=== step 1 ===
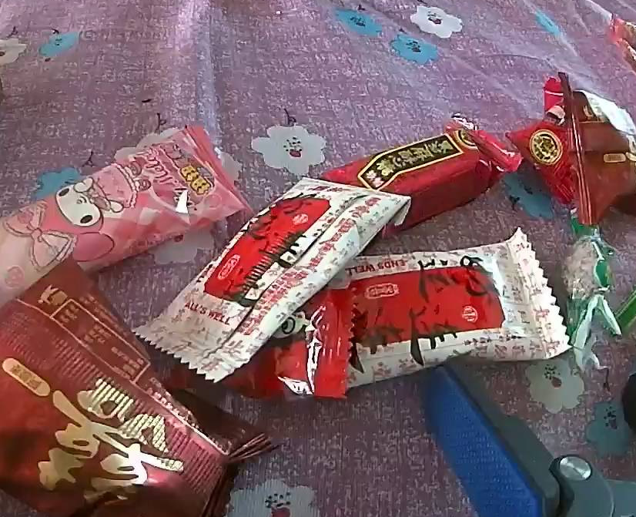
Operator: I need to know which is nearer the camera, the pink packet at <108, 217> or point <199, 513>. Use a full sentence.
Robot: Between the pink packet at <108, 217> and point <199, 513>, the one more in the foreground is point <199, 513>.
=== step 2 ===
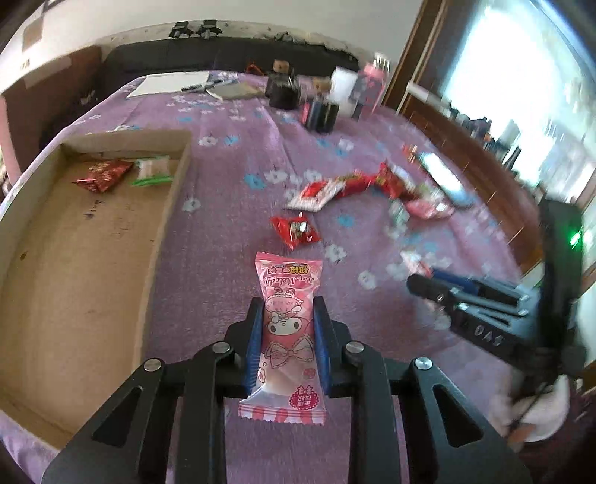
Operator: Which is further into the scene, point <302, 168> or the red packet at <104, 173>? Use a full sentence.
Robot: Between point <302, 168> and the red packet at <104, 173>, the one lying at greater depth is point <302, 168>.
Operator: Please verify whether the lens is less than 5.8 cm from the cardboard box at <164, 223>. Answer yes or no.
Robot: no
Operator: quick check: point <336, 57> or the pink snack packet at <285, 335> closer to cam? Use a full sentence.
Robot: For point <336, 57> versus the pink snack packet at <285, 335>, closer to the camera is the pink snack packet at <285, 335>.
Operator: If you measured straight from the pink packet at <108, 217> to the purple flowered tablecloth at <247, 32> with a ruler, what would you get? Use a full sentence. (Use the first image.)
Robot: The vector from the pink packet at <108, 217> to the purple flowered tablecloth at <247, 32> has a length of 12.4 cm.
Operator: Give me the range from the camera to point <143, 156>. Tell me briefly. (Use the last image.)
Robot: The distance between the lens and point <143, 156> is 22.4 cm.
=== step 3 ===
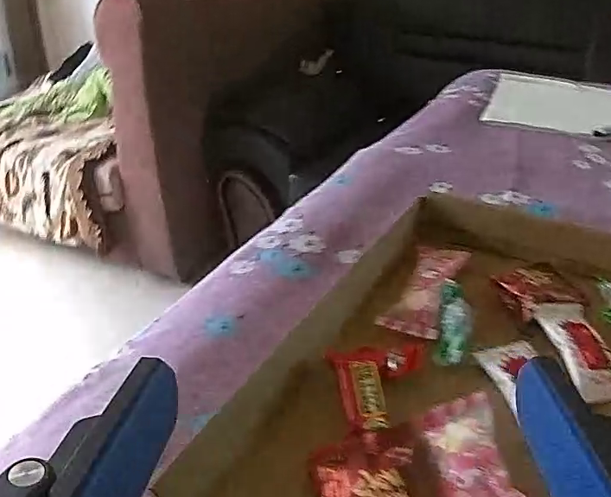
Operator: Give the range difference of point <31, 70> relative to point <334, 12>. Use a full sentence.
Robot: Point <31, 70> sits deeper in the scene than point <334, 12>, by 113.1 cm.
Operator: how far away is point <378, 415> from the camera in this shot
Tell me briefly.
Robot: The camera is separated from point <378, 415> by 25.7 cm.
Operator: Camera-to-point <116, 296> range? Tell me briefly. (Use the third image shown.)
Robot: Point <116, 296> has a depth from the camera of 165.4 cm.
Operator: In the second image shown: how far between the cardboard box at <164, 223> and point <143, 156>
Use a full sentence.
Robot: Taking depth into account, the cardboard box at <164, 223> and point <143, 156> are 15.0 cm apart.
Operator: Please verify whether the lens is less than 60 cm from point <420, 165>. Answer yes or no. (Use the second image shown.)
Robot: yes
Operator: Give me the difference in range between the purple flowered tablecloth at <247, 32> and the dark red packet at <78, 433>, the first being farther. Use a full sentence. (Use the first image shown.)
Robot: The distance from the camera to the purple flowered tablecloth at <247, 32> exceeds that to the dark red packet at <78, 433> by 12.1 cm.
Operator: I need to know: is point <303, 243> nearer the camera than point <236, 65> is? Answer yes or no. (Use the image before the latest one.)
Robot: yes
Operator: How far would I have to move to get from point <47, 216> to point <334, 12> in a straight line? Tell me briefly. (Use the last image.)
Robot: Straight-line distance, point <47, 216> to point <334, 12>: 130.0 cm.
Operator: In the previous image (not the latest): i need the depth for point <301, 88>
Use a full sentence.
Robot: Judging by eye, point <301, 88> is 39.4 cm from the camera.
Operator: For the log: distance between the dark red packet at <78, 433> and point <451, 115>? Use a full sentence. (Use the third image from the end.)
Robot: A string stretched from the dark red packet at <78, 433> to point <451, 115> would measure 17.6 cm.
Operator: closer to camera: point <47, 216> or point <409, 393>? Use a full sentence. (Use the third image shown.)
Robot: Looking at point <47, 216> and point <409, 393>, the camera sits closer to point <409, 393>.
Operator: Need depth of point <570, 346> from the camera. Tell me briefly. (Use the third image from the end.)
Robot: Along the camera's viewing axis, point <570, 346> is 13.4 cm out.
